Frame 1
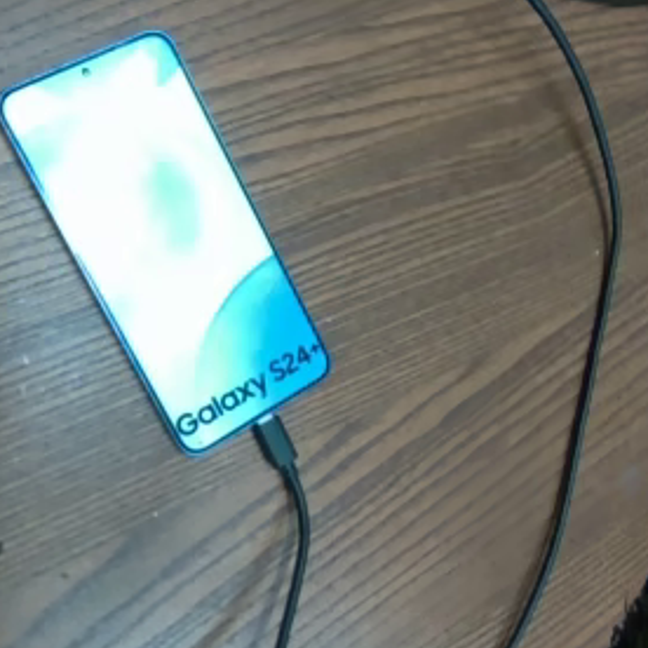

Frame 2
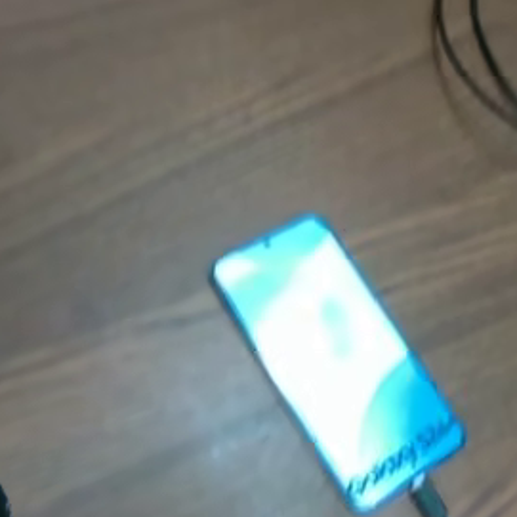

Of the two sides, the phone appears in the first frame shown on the left.
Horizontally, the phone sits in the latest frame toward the right.
